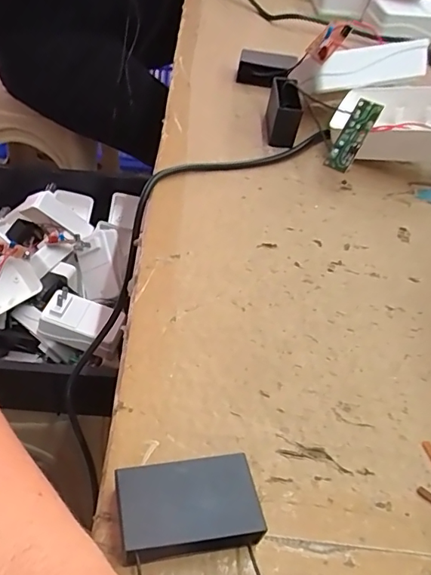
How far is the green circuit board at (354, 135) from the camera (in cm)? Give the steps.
Opposite edges: (372, 101), (333, 169)
Real span ≈ 4.9 cm
Apparent span = sqrt((372 - 333)^2 + (169 - 101)^2) = 78 px
Focal length ≈ 490 px
Distance from the camera = focal length * real span / apparent span = 490 * 4.9 / 78 = 30.8 cm
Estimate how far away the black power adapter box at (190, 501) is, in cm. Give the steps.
Opposite edges: (118, 517), (258, 498)
Real span ≈ 5.0 cm
Apparent span = sqrt((258 - 118)^2 + (517 - 498)^2) = 141 px
Distance from the camera = focal length * real span / apparent span = 490 * 5.0 / 141 = 17.4 cm
